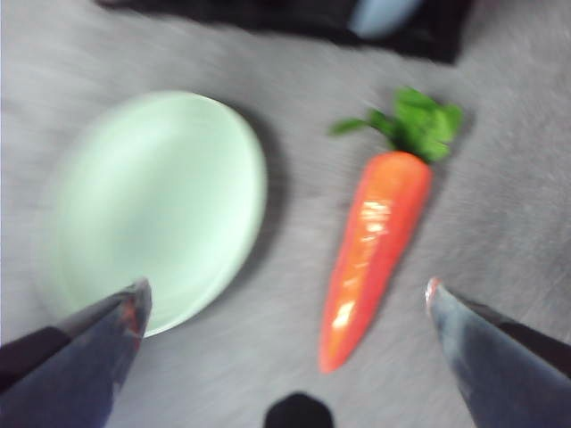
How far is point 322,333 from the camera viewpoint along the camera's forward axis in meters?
0.248

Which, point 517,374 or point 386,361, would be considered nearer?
point 517,374

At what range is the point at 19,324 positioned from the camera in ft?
1.148

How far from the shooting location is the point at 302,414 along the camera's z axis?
252 millimetres

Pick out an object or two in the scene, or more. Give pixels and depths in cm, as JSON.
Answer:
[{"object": "green plate", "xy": [156, 209], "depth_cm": 33.8}, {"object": "carrot", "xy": [375, 243], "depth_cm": 23.5}]

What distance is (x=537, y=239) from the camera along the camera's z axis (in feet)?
0.776

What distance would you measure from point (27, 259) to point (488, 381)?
1.302 feet

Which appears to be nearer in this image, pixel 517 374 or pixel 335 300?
pixel 517 374

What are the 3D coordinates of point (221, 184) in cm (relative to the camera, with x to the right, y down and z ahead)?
(-5.7, -2.3, 32.0)

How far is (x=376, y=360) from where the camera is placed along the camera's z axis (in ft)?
0.810

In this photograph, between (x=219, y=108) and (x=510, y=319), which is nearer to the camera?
(x=510, y=319)

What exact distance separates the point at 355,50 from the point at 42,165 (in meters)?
0.322

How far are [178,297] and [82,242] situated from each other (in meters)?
0.115

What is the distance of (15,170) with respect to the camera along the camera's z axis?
0.415 meters

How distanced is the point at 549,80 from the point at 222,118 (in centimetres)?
23.0

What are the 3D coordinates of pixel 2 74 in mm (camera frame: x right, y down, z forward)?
(-347, -166, 479)

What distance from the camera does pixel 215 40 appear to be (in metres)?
0.377

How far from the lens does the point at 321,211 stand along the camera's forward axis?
28.8 cm
